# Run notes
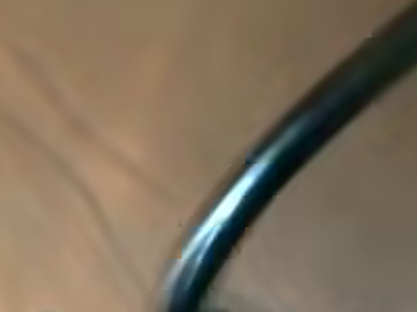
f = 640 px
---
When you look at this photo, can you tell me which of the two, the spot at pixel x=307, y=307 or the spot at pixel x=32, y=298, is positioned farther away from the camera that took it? spot at pixel x=32, y=298
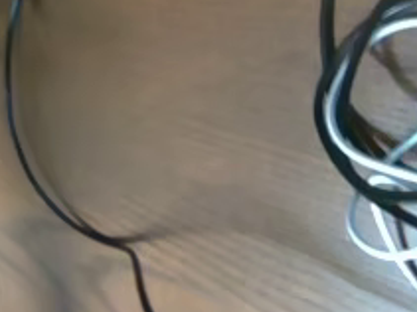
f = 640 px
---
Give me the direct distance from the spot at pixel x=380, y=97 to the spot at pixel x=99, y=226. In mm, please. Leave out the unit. 229
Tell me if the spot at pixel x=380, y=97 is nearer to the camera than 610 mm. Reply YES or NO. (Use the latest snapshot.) YES
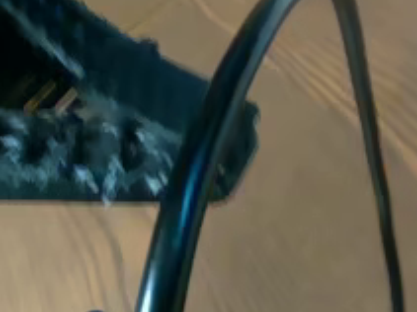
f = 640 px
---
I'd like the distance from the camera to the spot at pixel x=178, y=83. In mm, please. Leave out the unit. 97
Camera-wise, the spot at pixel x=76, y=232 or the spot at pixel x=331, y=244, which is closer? spot at pixel x=331, y=244
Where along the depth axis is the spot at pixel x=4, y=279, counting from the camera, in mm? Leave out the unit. 669
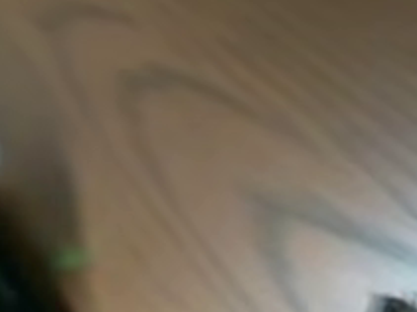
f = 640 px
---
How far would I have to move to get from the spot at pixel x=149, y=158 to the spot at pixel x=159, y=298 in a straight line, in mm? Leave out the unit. 75
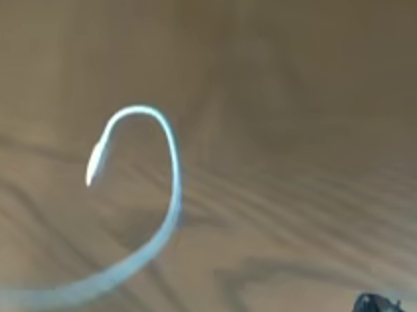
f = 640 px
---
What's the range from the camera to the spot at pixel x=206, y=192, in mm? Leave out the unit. 408
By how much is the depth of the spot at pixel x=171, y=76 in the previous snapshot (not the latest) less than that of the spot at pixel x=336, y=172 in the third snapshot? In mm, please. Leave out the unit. 210
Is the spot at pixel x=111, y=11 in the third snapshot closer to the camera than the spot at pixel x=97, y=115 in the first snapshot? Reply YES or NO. NO
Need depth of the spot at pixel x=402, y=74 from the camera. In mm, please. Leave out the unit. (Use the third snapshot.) 575
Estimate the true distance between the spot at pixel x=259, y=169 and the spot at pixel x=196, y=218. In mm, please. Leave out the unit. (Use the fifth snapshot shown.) 58
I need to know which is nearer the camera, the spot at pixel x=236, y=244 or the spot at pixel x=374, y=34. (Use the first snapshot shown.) spot at pixel x=374, y=34
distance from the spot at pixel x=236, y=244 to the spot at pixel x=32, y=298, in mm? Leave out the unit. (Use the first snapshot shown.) 238
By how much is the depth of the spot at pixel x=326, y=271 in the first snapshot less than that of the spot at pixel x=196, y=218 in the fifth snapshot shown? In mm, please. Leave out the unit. 59
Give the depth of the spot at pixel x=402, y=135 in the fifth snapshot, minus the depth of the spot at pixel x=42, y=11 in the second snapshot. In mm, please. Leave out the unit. -77
